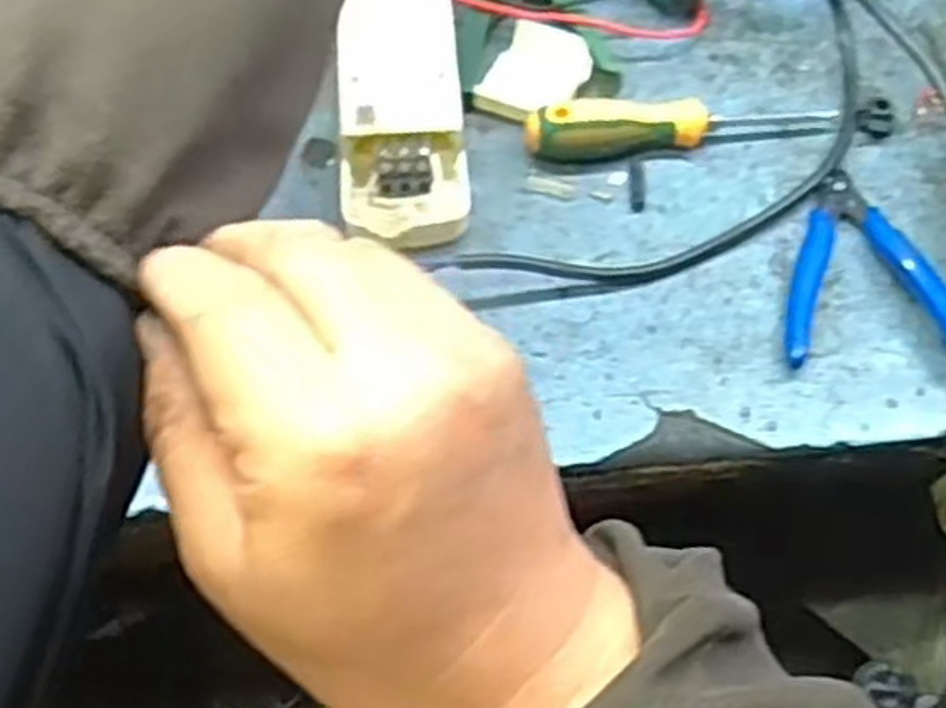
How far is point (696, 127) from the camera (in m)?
0.53
